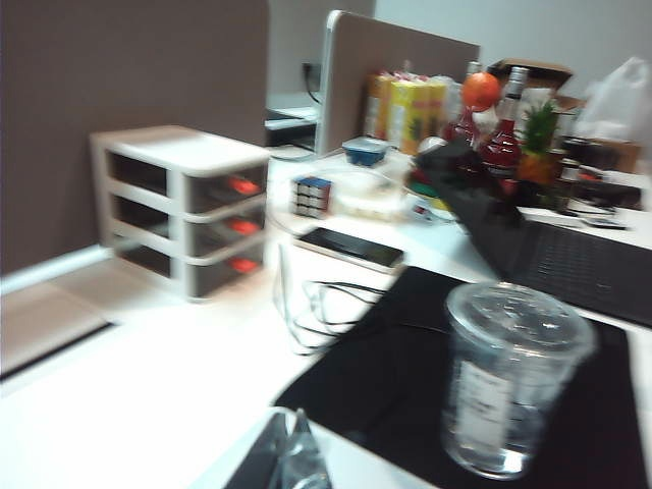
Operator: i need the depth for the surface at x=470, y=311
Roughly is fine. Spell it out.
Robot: three hundred eighteen millimetres
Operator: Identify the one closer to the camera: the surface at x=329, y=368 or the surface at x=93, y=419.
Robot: the surface at x=93, y=419
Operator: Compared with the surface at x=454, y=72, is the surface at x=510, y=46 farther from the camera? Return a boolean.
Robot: true
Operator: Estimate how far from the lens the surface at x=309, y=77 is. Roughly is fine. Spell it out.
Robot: one thousand three hundred eleven millimetres
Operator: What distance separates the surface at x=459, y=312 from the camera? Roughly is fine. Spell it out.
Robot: three hundred eighteen millimetres
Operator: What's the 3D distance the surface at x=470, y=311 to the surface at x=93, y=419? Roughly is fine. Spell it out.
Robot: two hundred ninety-five millimetres
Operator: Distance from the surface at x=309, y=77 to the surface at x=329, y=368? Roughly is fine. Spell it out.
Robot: one thousand sixty millimetres
